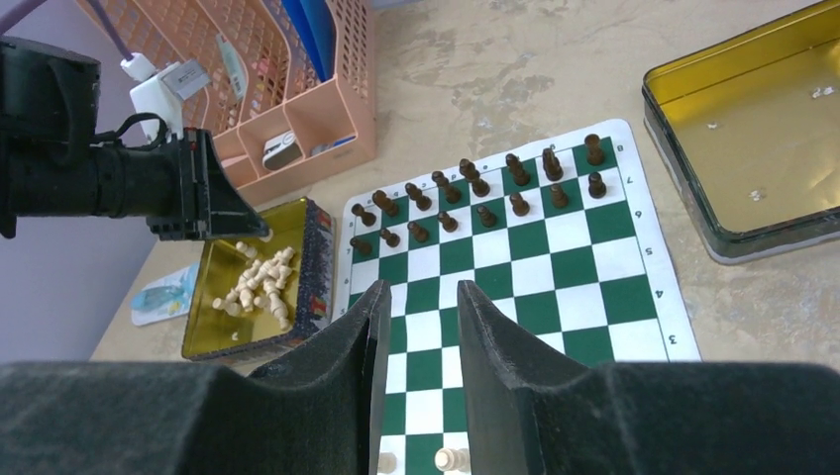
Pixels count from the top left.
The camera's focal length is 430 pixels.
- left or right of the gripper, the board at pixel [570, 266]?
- Right
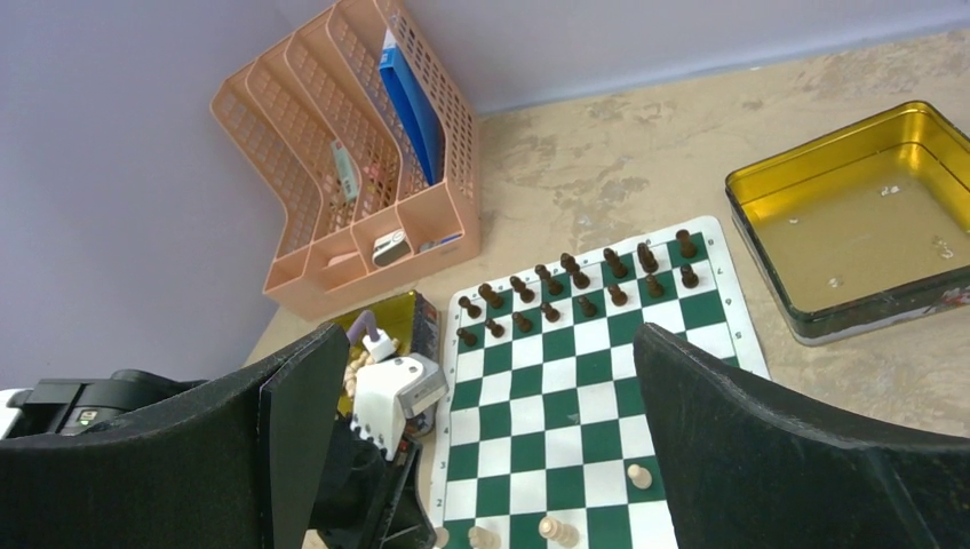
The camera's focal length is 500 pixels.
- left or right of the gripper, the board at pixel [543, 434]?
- Right
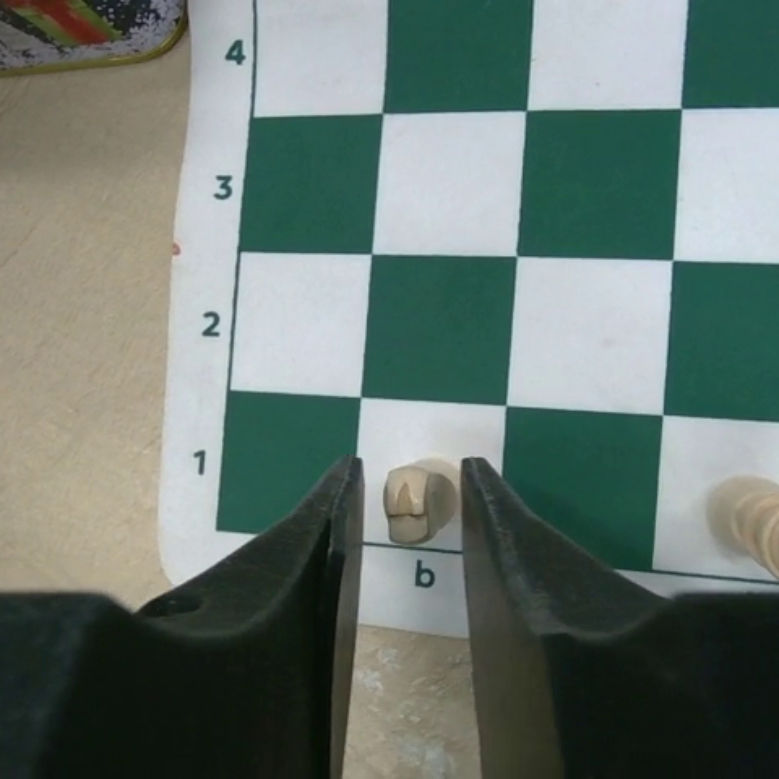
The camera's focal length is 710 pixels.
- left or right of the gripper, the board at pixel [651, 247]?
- Right
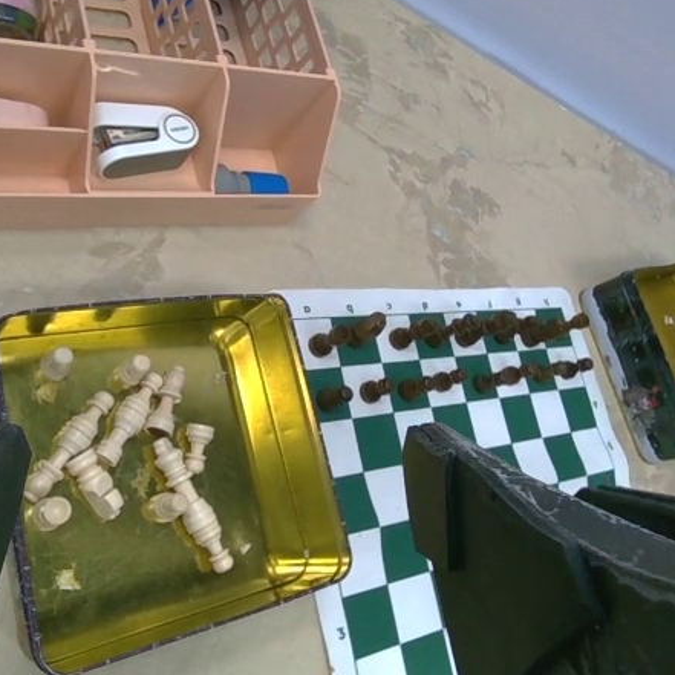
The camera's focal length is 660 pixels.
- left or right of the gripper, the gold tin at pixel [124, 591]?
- Left
